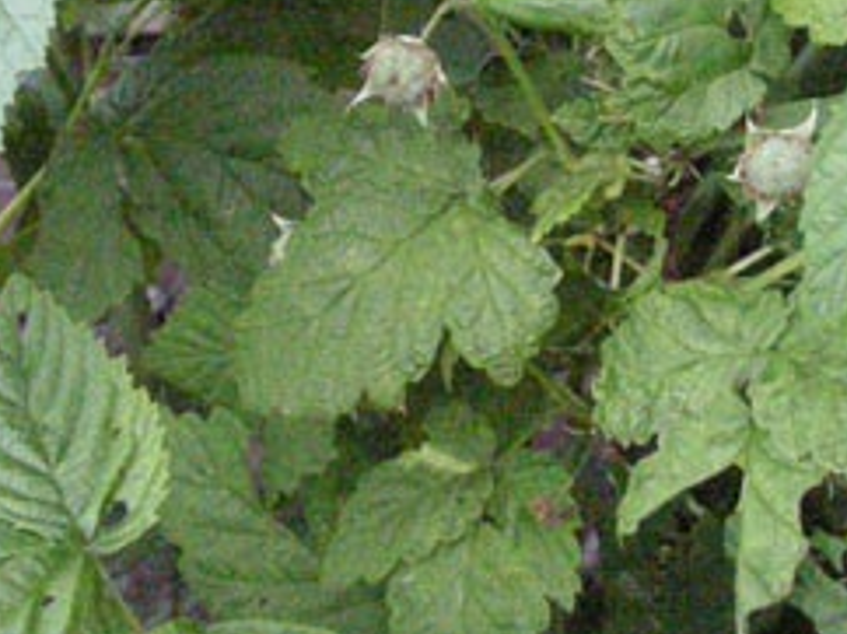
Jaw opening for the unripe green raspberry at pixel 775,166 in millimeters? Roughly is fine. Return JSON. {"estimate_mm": 13}
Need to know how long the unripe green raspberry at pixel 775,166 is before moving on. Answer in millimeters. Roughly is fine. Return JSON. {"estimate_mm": 21}
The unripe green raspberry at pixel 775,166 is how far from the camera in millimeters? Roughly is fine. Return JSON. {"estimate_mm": 432}
